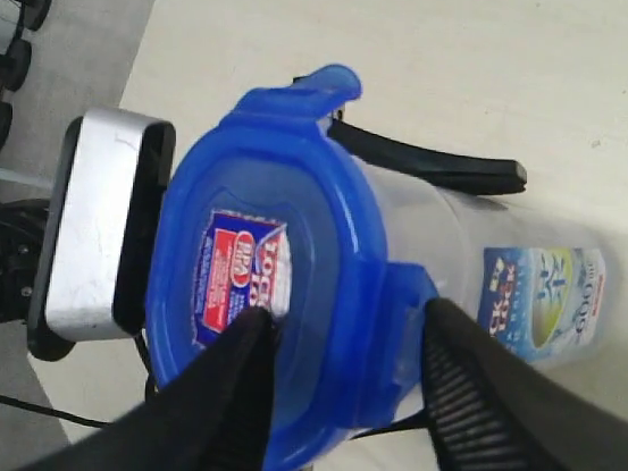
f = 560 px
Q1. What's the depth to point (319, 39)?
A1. It's 380 mm away.

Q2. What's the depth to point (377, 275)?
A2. It's 108 mm away.

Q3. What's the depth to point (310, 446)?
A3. It's 113 mm away.

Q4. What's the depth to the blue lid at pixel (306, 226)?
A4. It's 117 mm away.

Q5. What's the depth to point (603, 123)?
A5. It's 246 mm away.

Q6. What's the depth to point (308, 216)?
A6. It's 117 mm away.

